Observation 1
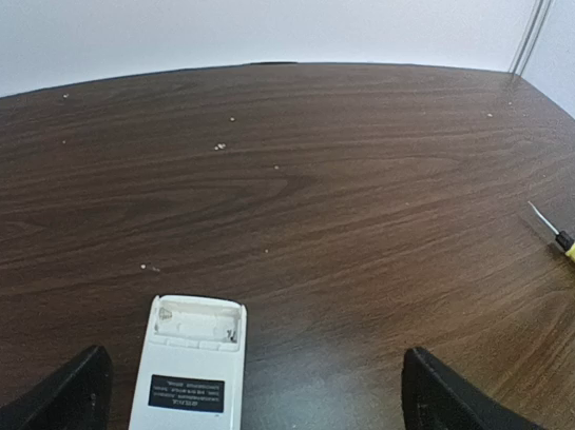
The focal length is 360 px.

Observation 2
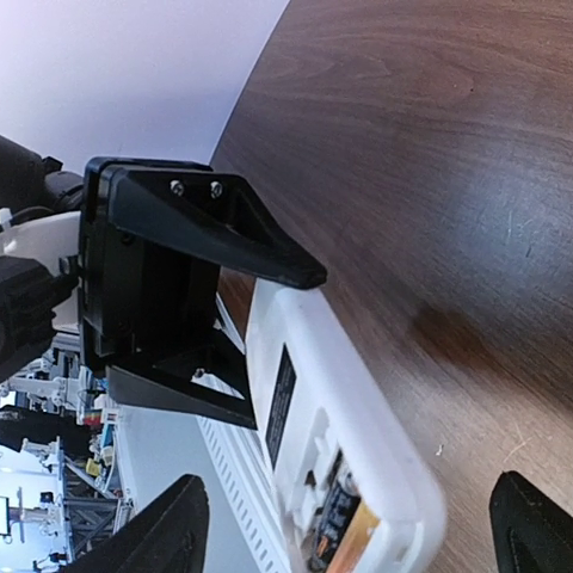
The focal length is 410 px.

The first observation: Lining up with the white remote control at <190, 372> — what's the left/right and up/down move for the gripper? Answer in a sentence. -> To line the gripper up with the white remote control at <190, 372>, it should move 3.3 cm left and 6.3 cm down.
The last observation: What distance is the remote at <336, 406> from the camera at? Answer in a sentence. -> Judging by eye, the remote at <336, 406> is 7.7 cm from the camera.
